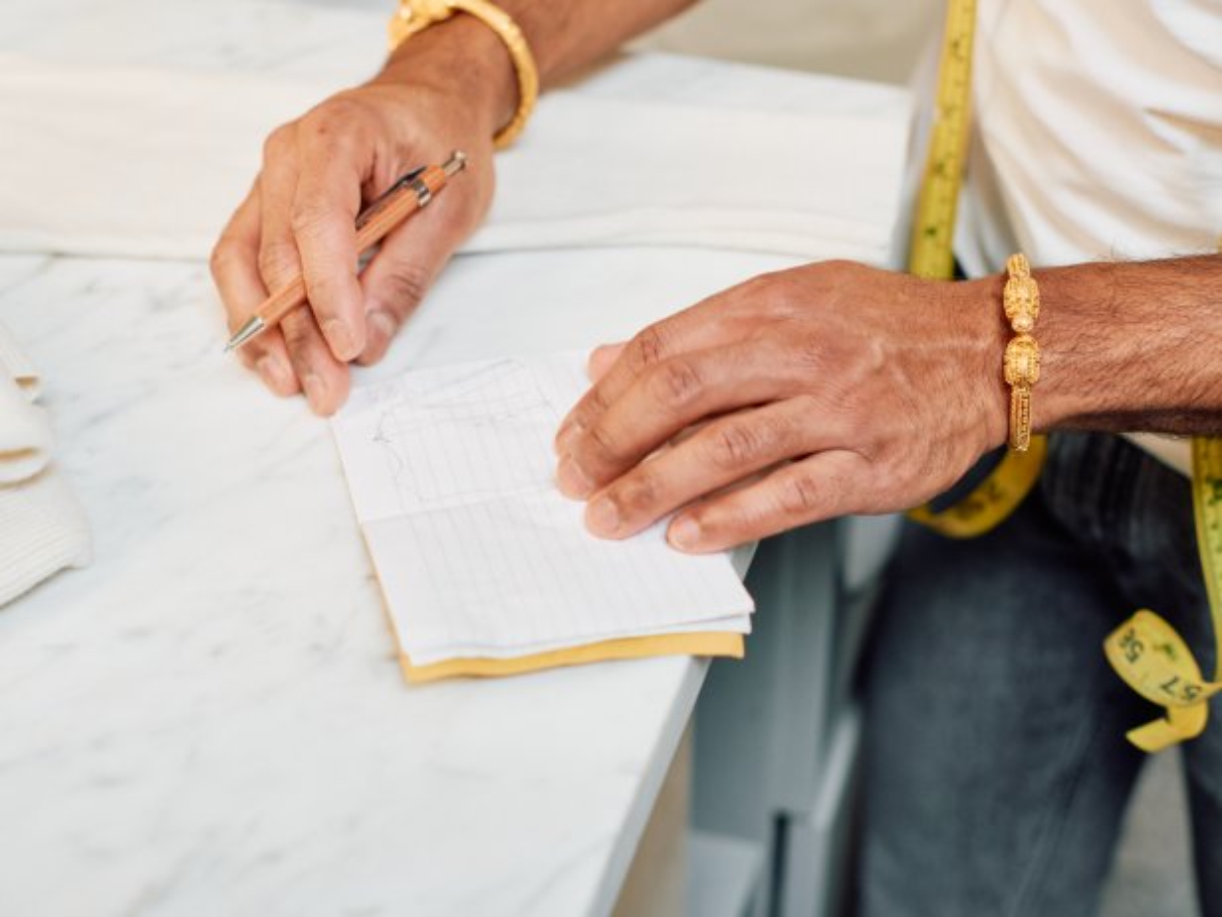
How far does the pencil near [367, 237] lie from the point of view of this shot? From where the picture was taken, the pencil near [367, 237] is about 77.1 centimeters away.
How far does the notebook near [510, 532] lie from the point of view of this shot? From where the picture was taken, the notebook near [510, 532] is about 67.8 centimeters away.
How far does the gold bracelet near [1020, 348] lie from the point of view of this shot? From where the picture was taken, the gold bracelet near [1020, 348] is about 72.7 centimeters away.
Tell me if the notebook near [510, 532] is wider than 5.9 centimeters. Yes
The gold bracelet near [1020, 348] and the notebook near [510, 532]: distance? The Euclidean distance from the gold bracelet near [1020, 348] to the notebook near [510, 532] measures 18.2 centimeters.
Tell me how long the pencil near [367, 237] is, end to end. The length of the pencil near [367, 237] is about 10.9 centimeters.
